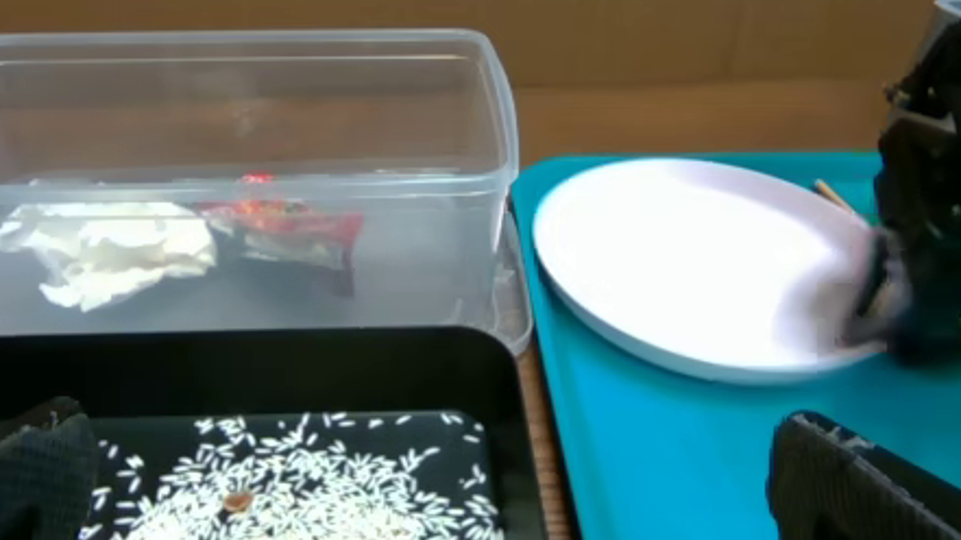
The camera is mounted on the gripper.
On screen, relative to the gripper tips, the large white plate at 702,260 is higher.
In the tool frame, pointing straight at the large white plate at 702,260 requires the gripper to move down.
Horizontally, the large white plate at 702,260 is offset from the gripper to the right.
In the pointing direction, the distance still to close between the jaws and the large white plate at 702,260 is 26.4 cm.
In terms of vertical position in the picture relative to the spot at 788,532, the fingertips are further up.
